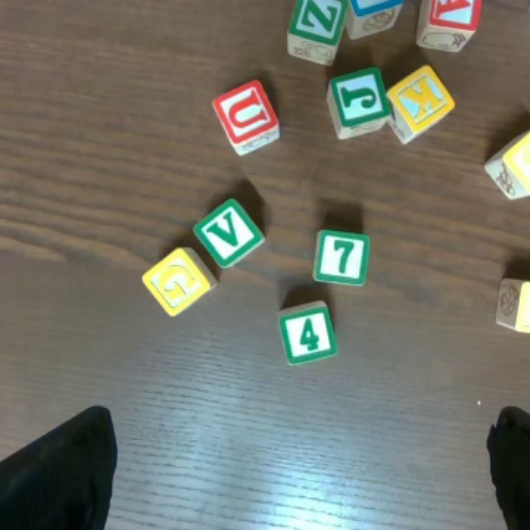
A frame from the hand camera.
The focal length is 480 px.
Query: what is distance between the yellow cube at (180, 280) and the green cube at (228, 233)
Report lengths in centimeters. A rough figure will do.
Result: They're about 4cm apart.
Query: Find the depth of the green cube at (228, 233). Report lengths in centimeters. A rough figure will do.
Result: The camera is 28cm from the green cube at (228, 233).
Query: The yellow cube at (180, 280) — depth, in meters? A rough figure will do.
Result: Looks like 0.28m.
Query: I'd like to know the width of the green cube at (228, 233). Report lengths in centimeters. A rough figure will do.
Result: It's about 3cm across.
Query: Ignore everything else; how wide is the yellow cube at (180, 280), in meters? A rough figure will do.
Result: About 0.03m, judging by the image.
